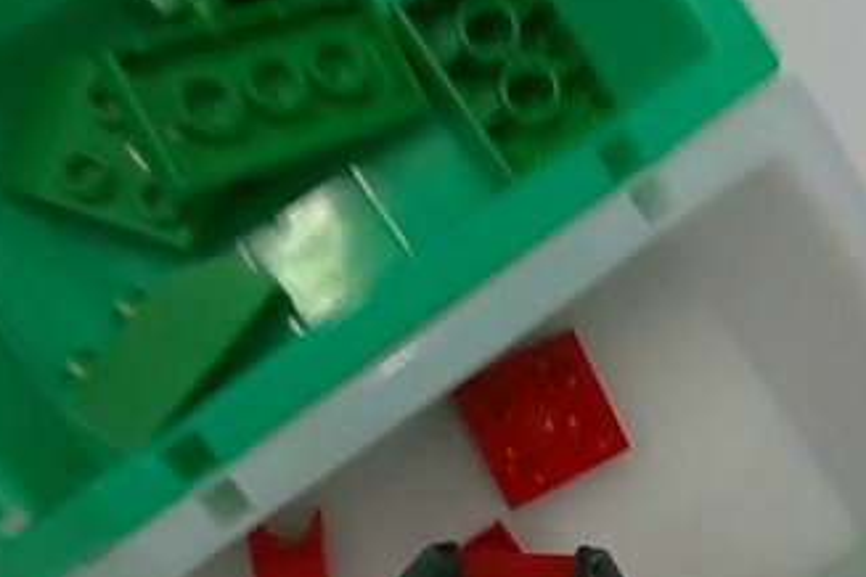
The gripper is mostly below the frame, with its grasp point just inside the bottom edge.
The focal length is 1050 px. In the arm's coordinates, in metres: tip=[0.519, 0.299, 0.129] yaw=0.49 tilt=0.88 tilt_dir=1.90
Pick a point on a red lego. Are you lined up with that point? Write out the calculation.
Red lego: at (541, 419)
Spot straight below the gripper: (516, 571)
Offset right in the image ≈ 0.018 m
Offset up in the image ≈ 0.022 m
Image right, in the arm's axes = (cos(yaw), sin(yaw)) = (cos(0.49), sin(0.49)) = (0.882, 0.471)
Image up, in the arm's axes = (-sin(yaw), cos(yaw)) = (-0.471, 0.882)
Move = offset right × image right + offset up × image up = 0.018 × (0.882, 0.471) + 0.022 × (-0.471, 0.882) = (0.006, 0.028) m
New position = tip + move = (0.519, 0.299) + (0.006, 0.028) = (0.525, 0.327) m
Length of the move = √(0.006² + 0.028²) = 0.029 m
Lined up (within 0.02 m)? 0.029 ≥ 0.02, so no
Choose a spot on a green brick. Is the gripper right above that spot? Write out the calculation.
Green brick: at (282, 88)
Spot straight below the gripper: (516, 571)
Offset right in the image ≈ -0.040 m
Offset up in the image ≈ 0.094 m
Image right, in the arm's axes = (cos(yaw), sin(yaw)) = (cos(0.49), sin(0.49)) = (0.882, 0.471)
Image up, in the arm's axes = (-sin(yaw), cos(yaw)) = (-0.471, 0.882)
Move = offset right × image right + offset up × image up = -0.040 × (0.882, 0.471) + 0.094 × (-0.471, 0.882) = (-0.080, 0.064) m
New position = tip + move = (0.519, 0.299) + (-0.080, 0.064) = (0.439, 0.363) m
Length of the move = √((-0.080)² + 0.064²) = 0.102 m
Lined up (within 0.02 m)? 0.102 ≥ 0.02, so no
